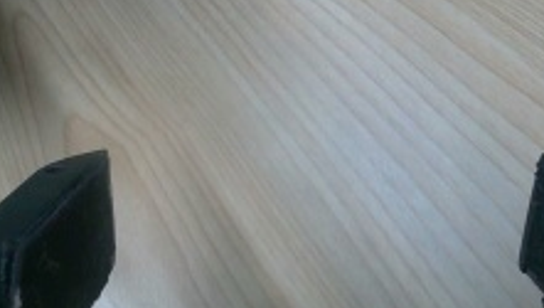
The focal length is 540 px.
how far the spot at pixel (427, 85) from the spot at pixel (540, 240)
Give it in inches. 3.5
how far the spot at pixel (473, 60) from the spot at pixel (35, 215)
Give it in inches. 5.7
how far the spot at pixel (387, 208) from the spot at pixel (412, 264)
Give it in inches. 0.7
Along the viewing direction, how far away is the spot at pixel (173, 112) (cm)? 17.2
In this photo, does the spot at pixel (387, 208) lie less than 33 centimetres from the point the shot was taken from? yes
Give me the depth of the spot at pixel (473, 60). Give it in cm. 17.3
